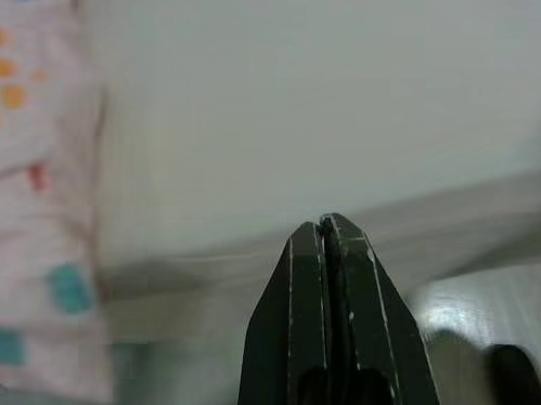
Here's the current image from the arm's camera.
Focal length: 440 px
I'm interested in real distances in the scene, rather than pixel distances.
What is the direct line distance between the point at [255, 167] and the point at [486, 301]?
54.4 cm.
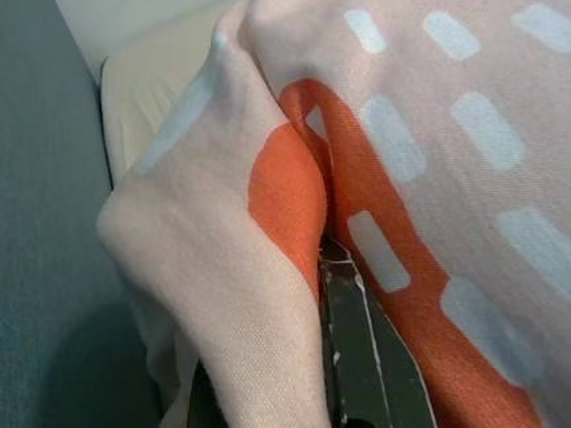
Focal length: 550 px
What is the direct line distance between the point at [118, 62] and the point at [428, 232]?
80.1 cm.
